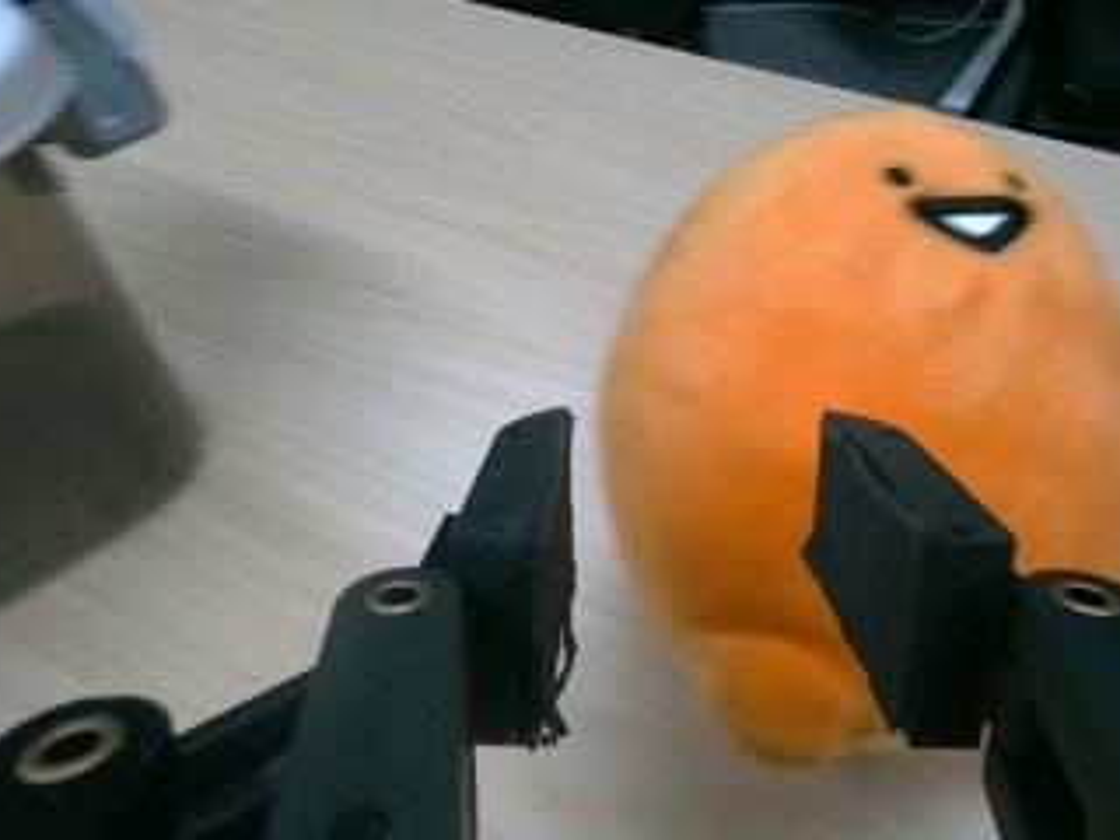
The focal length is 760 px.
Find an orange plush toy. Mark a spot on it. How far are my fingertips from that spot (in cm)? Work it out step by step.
Where the fingertips would meet: at (688, 463), depth ≈ 11.2 cm
Orange plush toy: at (873, 285), depth ≈ 12.3 cm
Forward = object depth − fingertip depth = 12.3 − 11.2 = 1.1 cm
Right of the fingertips ≈ 3.1 cm
Down from the fingertips ≈ -2.8 cm
Straight-line distance = √(forward² + right² + down²) = √(1.1² + 3.1² + (-2.8)²) = 4.3 cm
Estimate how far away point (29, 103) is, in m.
0.147
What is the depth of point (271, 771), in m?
0.064
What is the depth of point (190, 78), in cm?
40.2
